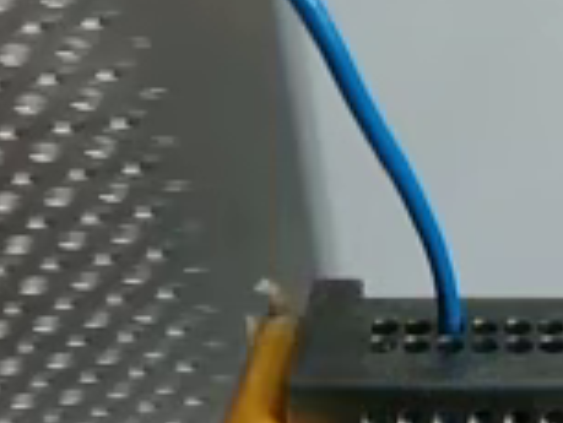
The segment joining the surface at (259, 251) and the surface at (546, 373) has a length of 13.4 in.
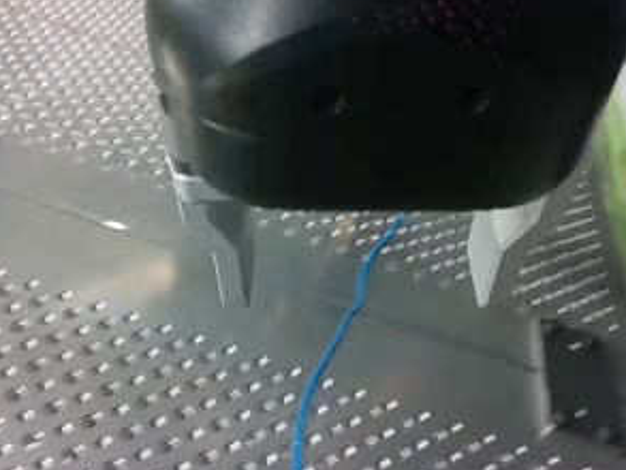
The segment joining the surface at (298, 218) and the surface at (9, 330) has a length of 8.4 in.
